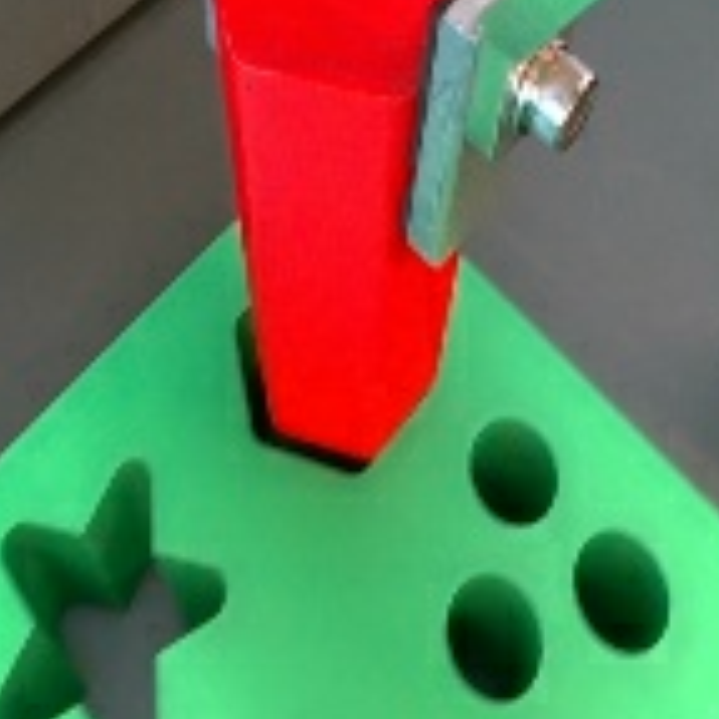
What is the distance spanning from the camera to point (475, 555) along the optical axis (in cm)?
19.3

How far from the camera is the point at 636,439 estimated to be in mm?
205

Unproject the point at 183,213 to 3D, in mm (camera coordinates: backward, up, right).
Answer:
(-288, 41, -66)

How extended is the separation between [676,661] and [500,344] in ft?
0.226

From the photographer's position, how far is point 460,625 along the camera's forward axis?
21.2 centimetres

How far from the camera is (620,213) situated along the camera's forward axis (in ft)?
0.969

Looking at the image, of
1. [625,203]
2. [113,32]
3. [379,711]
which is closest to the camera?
[379,711]

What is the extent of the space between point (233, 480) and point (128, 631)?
0.198 feet

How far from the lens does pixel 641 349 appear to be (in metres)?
0.274

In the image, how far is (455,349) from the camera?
213 millimetres

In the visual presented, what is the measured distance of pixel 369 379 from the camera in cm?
16.1

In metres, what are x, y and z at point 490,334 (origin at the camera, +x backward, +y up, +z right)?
(-0.216, 0.005, 0.035)

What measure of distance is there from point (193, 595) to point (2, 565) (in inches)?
1.85

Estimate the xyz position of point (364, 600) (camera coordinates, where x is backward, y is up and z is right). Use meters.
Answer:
(-0.188, -0.042, 0.001)

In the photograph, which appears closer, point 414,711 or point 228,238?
point 414,711

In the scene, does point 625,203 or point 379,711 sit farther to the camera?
point 625,203

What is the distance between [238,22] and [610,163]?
0.216m

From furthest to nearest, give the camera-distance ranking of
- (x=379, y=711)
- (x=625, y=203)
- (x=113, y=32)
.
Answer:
(x=113, y=32) → (x=625, y=203) → (x=379, y=711)

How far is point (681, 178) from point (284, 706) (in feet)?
0.706

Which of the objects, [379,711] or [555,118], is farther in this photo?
[379,711]

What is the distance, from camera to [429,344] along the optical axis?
182mm

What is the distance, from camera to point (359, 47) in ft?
0.395

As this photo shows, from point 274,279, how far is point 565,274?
163 mm
